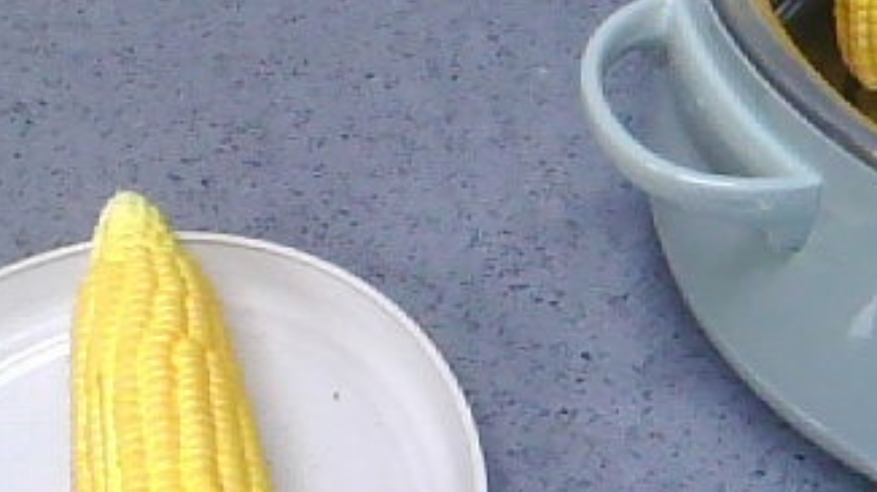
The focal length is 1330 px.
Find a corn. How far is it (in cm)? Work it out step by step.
Position in the image: (168, 444)
Opposite edges: (73, 415), (247, 406)
Size in pixels = √((247 - 73)² + (415 - 406)²) = 174 px
Actual size ≈ 4.4 cm
Distance = focal length × actual size / size in pixels = 1330 × 4.4 / 174 = 33.6 cm
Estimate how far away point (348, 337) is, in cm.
39.9
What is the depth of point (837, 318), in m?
0.324
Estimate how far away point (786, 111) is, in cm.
30.2
